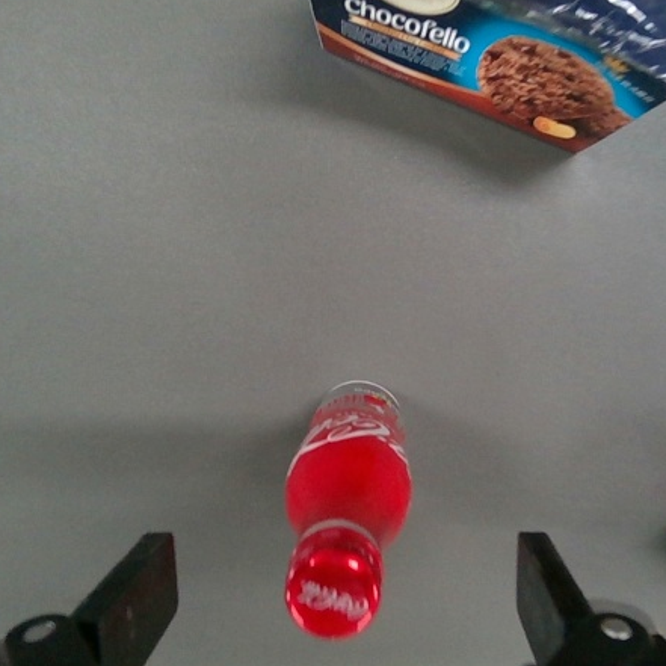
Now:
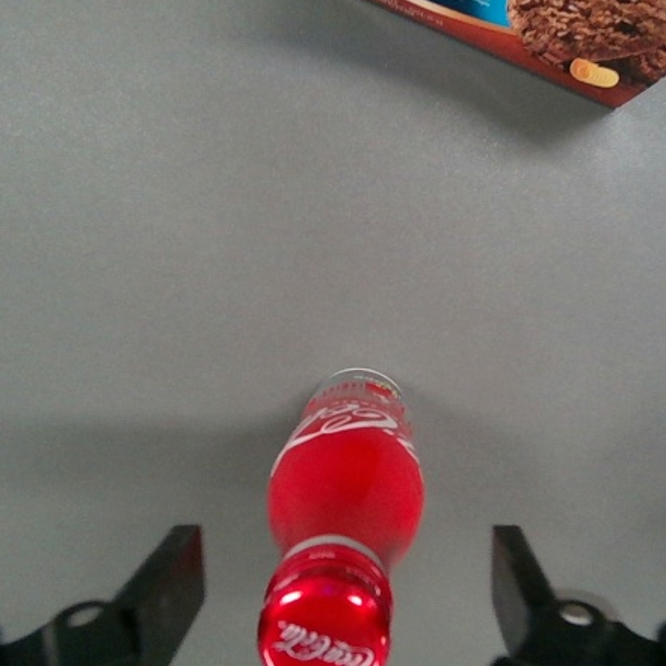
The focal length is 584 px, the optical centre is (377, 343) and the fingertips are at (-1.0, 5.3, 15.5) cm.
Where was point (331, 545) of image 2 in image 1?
[337, 527]
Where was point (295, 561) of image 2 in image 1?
[310, 538]
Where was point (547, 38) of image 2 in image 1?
[512, 101]
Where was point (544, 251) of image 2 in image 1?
[517, 276]
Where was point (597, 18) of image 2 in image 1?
[551, 89]
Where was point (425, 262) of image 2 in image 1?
[414, 288]
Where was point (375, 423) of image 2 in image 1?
[371, 432]
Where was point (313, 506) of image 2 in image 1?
[322, 498]
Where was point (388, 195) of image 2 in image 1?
[381, 230]
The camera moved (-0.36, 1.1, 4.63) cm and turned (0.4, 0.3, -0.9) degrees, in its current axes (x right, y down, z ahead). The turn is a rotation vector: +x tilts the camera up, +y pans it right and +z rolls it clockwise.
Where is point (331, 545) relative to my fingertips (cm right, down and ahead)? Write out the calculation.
Match in image 1: (337, 527)
Lens distortion: small, but the parallax is too slight for a reliable depth
Depth by eye ≈ 13.7 cm
Right of the camera = (x - centre x) * depth / focal length = (331 - 377) * 13.7 / 584 = -1.1 cm
Down from the camera = (y - centre y) * depth / focal length = (545 - 343) * 13.7 / 584 = 4.7 cm
Offset = (right, down, depth) - fingertips = (-1.1, 4.7, 13.7) - (-1.0, 5.3, 15.5) = (-0.1, -0.6, -1.8) cm
Between the fingers? yes
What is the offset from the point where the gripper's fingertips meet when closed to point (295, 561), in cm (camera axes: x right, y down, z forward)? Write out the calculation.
Match in image 1: (310, 538)
Lens distortion: small, but the parallax is too slight for a reliable depth
Depth by eye ≈ 13.6 cm
Right of the camera = (x - centre x) * depth / focal length = (295 - 377) * 13.6 / 584 = -1.9 cm
Down from the camera = (y - centre y) * depth / focal length = (561 - 343) * 13.6 / 584 = 5.1 cm
Offset = (right, down, depth) - fingertips = (-1.9, 5.1, 13.6) - (-1.0, 5.3, 15.5) = (-0.9, -0.2, -1.9) cm
Between the fingers? yes
